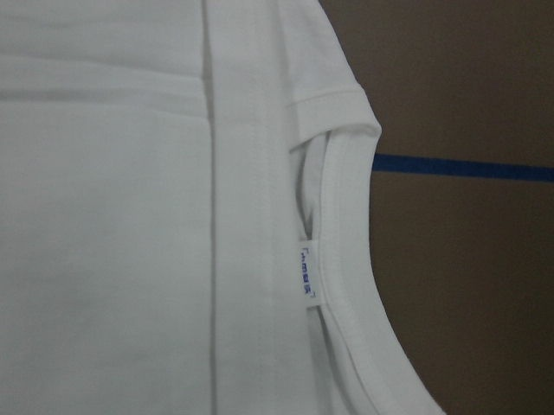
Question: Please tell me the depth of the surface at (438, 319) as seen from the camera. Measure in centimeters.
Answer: around 20.6 centimeters

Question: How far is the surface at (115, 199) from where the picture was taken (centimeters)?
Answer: around 15.9 centimeters

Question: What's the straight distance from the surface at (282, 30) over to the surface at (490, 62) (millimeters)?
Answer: around 152 millimeters

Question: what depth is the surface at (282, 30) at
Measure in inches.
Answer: around 8.2 inches

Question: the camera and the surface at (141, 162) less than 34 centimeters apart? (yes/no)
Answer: yes

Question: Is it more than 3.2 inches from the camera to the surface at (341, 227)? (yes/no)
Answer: yes

